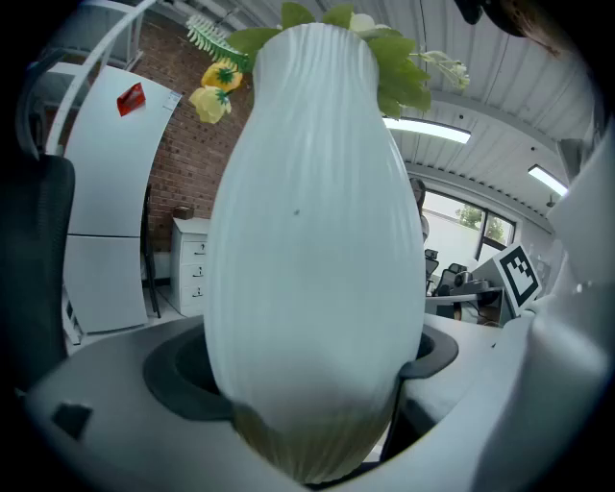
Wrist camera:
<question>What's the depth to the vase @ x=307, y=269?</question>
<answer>2.0 in.</answer>
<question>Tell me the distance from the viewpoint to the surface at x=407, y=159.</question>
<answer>98.1 in.</answer>
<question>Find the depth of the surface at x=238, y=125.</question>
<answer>50.2 in.</answer>
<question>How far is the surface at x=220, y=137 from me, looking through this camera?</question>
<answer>46.9 in.</answer>
